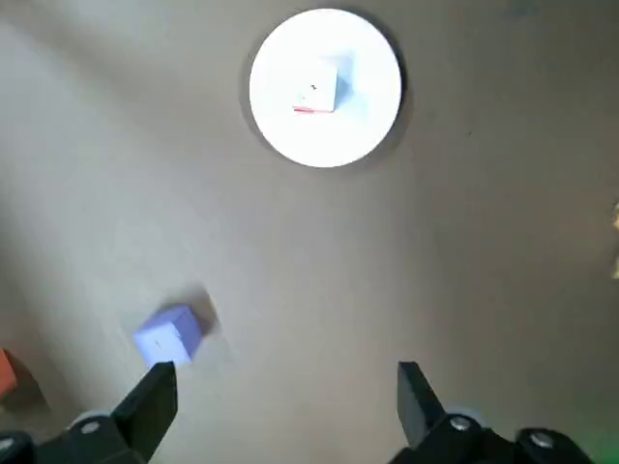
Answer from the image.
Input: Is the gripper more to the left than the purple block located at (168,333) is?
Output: nope
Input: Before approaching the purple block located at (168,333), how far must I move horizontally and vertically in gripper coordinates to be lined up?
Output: 0.178 metres to the left and 0.113 metres down
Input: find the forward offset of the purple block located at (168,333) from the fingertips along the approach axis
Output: 0.321 metres
